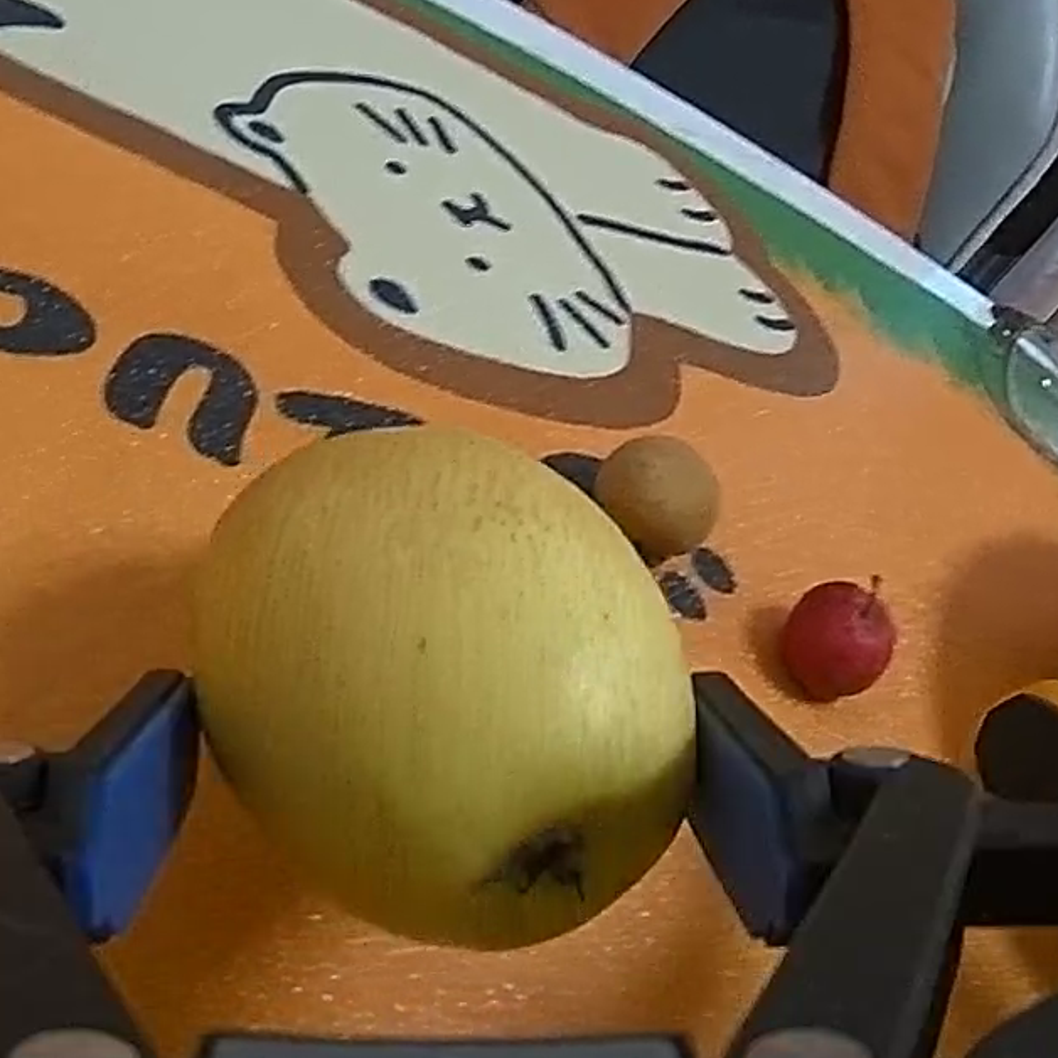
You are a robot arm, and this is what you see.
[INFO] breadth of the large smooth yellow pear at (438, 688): 0.056 metres.
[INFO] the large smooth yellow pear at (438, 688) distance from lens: 0.122 metres.
